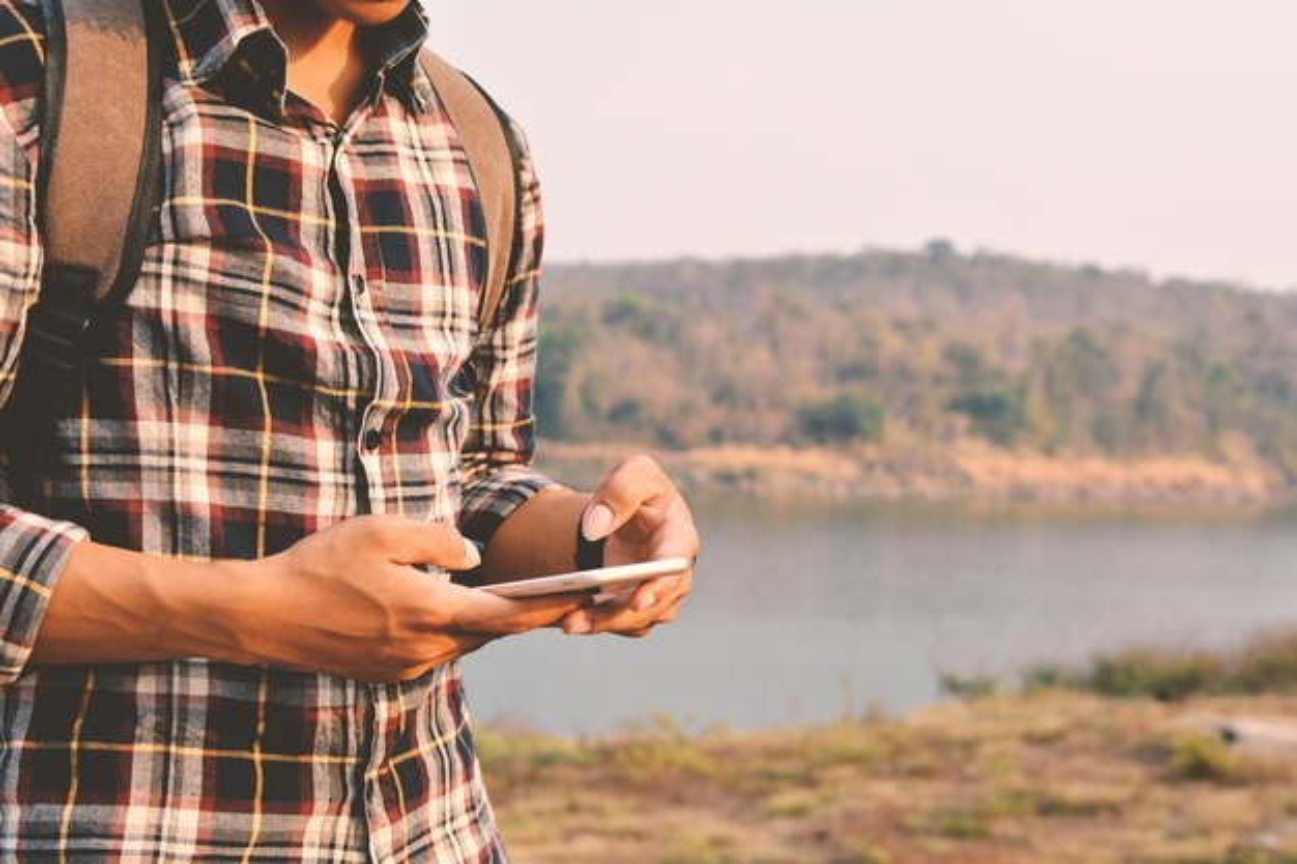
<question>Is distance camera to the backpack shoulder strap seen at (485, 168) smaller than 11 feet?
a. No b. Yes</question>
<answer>b.</answer>
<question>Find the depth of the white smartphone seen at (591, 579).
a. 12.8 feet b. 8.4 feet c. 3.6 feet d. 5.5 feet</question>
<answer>d.</answer>
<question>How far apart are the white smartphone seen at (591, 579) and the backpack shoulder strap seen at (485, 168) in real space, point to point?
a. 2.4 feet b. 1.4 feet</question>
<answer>b.</answer>
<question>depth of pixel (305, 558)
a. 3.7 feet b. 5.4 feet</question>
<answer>b.</answer>
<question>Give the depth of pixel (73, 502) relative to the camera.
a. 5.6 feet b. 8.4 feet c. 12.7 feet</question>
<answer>a.</answer>
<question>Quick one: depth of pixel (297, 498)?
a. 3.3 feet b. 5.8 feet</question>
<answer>b.</answer>
